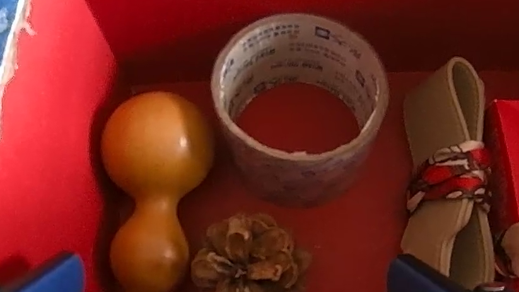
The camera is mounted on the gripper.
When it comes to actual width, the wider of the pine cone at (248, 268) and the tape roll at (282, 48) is the tape roll.
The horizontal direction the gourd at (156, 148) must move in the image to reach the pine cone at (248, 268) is right.
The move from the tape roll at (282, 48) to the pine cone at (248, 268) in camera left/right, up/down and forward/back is 1.9cm left, 10.3cm down and 5.3cm back.
